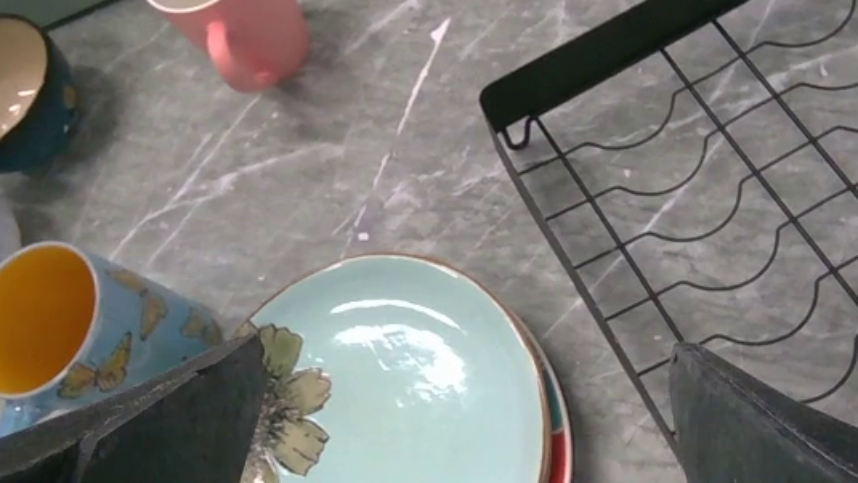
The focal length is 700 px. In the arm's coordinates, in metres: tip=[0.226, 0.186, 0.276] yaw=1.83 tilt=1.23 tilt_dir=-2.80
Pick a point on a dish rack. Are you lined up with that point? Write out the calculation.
Dish rack: at (828, 156)
Going straight down, the gripper lands at: (593, 456)
Gap right in the image ≈ 0.150 m
Gap up in the image ≈ 0.171 m
Image right, in the arm's axes = (cos(yaw), sin(yaw)) = (cos(1.83), sin(1.83)) = (-0.256, 0.967)
Image up, in the arm's axes = (-sin(yaw), cos(yaw)) = (-0.967, -0.256)
Move = gap right × image right + gap up × image up = 0.150 × (-0.256, 0.967) + 0.171 × (-0.967, -0.256) = (-0.204, 0.101) m
Goal = tip + move = (0.226, 0.186) + (-0.204, 0.101) = (0.022, 0.287) m
Length of the move = √((-0.204)² + 0.101²) = 0.228 m
Lined up (within 0.02 m)? 0.228 ≥ 0.02, so no
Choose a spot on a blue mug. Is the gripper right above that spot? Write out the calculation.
Blue mug: at (129, 337)
Going straight down, the gripper lands at: (593, 456)
Gap right in the image ≈ -0.240 m
Gap up in the image ≈ 0.058 m
Image right, in the arm's axes = (cos(yaw), sin(yaw)) = (cos(1.83), sin(1.83)) = (-0.256, 0.967)
Image up, in the arm's axes = (-sin(yaw), cos(yaw)) = (-0.967, -0.256)
Move = gap right × image right + gap up × image up = -0.240 × (-0.256, 0.967) + 0.058 × (-0.967, -0.256) = (0.005, -0.247) m
Goal = tip + move = (0.226, 0.186) + (0.005, -0.247) = (0.231, -0.061) m
Length of the move = √(0.005² + (-0.247)²) = 0.247 m
Lined up (within 0.02 m)? 0.247 ≥ 0.02, so no
